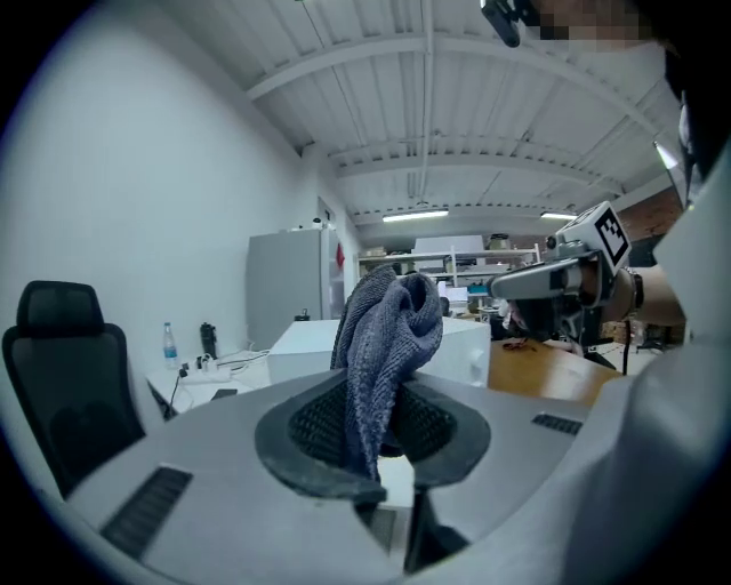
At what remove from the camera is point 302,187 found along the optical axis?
1647 millimetres

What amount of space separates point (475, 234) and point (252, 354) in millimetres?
4442

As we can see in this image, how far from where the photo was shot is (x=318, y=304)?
0.936 m

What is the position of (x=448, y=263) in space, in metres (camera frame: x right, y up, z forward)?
(1.645, 0.458, 3.255)

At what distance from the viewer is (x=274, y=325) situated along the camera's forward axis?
946 mm

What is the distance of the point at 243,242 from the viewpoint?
102.8cm

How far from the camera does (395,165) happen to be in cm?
200.5

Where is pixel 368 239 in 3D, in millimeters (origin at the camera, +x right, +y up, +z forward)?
(51, 1132, 4077)

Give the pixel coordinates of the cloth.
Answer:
(383,342)

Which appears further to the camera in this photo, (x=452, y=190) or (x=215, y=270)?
(x=452, y=190)

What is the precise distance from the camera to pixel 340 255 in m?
1.172

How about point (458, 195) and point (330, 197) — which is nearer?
point (330, 197)

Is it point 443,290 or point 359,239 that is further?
point 359,239

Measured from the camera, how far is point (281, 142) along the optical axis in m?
1.315

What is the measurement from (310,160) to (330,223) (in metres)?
0.777

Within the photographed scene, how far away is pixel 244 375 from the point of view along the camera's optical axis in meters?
0.604

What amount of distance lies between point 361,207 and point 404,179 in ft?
3.857

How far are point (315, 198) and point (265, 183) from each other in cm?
53.9
